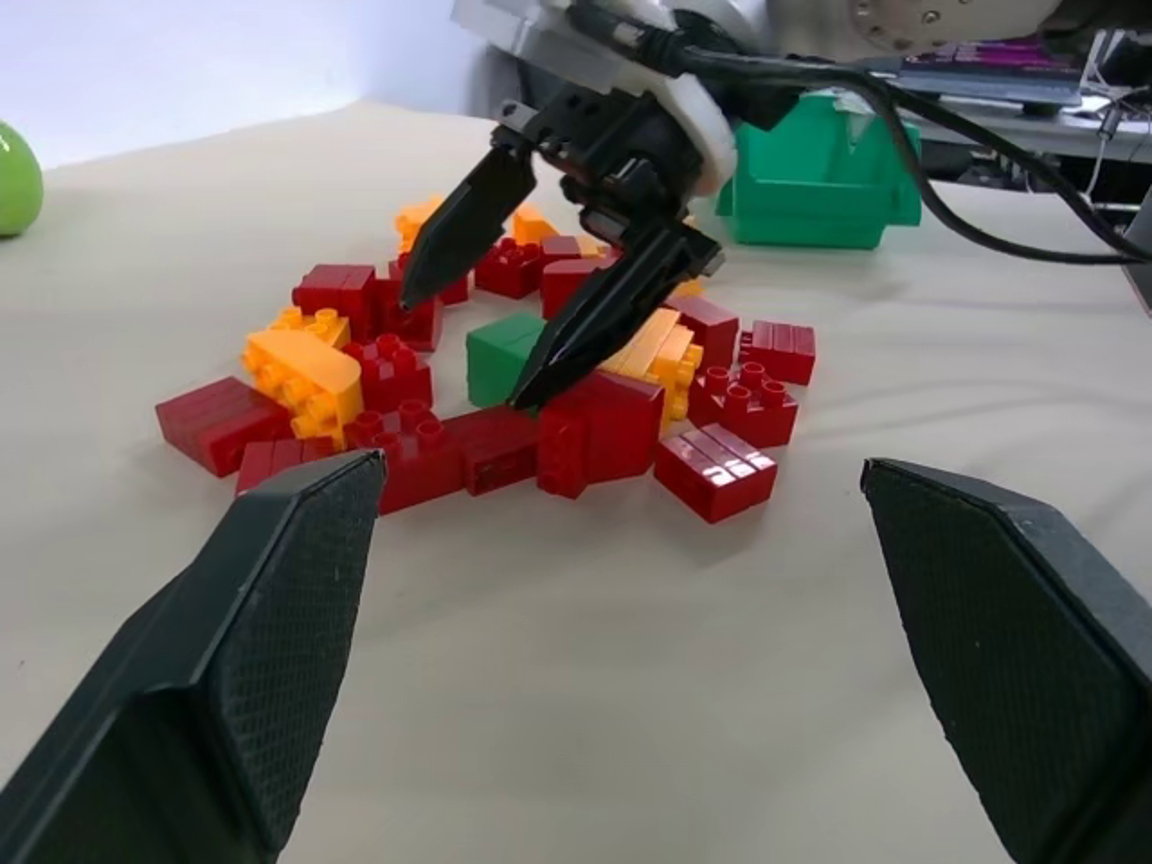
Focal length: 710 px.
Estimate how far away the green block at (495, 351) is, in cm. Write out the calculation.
Actual span ~ 4.2 cm
Endpoints: (472, 402), (514, 313)
Apparent span = sqrt((514 - 472)**2 + (402 - 313)**2) = 98 px
Distance from the camera = focal length * actual span / apparent span = 710 * 4.2 / 98 = 30.4 cm
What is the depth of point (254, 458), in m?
0.241
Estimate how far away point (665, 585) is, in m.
0.217
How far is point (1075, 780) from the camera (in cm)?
6.1
